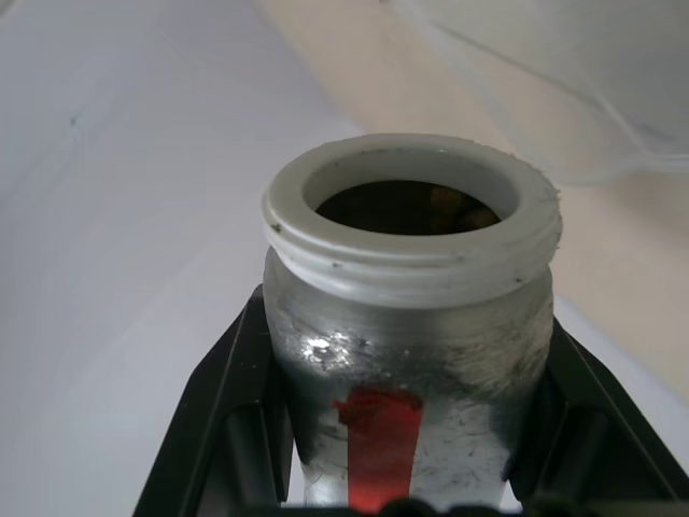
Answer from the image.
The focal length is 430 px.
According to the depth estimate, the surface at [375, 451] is 6.3 centimeters from the camera.
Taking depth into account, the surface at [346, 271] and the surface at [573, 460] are 4.6 centimeters apart.
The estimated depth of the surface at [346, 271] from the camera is 5.2 centimeters.
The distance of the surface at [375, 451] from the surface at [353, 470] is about 0.7 centimeters.
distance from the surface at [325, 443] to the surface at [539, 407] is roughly 3.4 centimeters
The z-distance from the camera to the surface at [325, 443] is 6.6 centimeters.
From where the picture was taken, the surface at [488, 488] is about 6.9 centimeters away.
